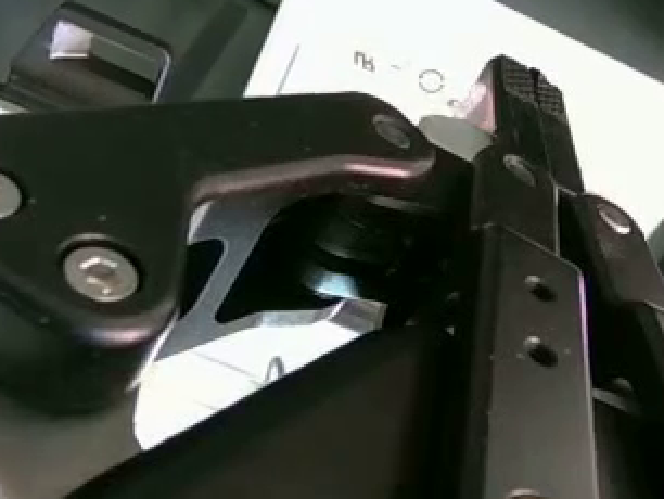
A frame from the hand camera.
closest to lens, the spot at pixel (22, 419) or the spot at pixel (372, 165) - The spot at pixel (22, 419)
the spot at pixel (244, 157) distance from viewpoint - 9.7 cm
the spot at pixel (513, 92) z-depth - 14.7 cm
range delta the spot at pixel (537, 157) minus the spot at pixel (469, 380) - 5.3 cm
depth of the spot at pixel (645, 348) - 9.4 cm
the spot at pixel (537, 157) ↔ the spot at pixel (22, 419) distance - 8.4 cm
